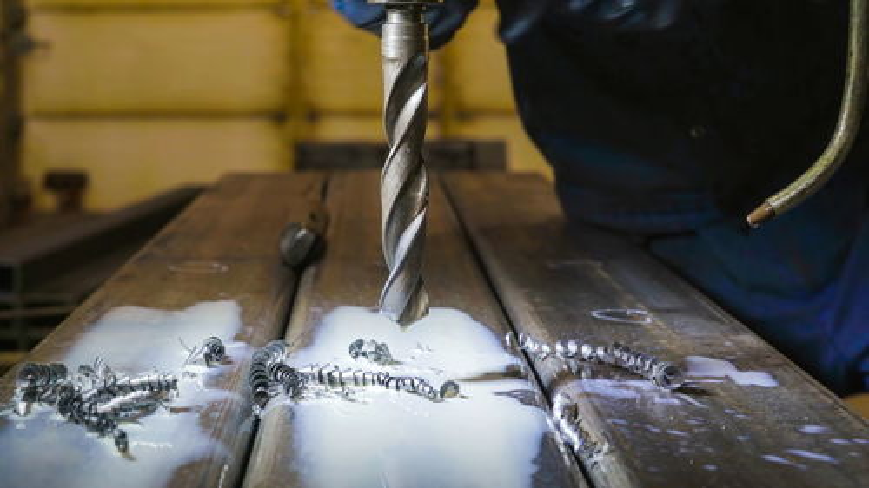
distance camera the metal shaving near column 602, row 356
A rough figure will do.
about 76 centimetres
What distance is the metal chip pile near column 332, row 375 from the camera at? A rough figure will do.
about 72 centimetres
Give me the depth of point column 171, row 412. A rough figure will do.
about 69 centimetres
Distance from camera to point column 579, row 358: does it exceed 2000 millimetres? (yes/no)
no
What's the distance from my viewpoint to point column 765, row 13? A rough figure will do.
about 94 centimetres
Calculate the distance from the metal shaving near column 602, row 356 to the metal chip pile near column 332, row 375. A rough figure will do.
about 12 centimetres
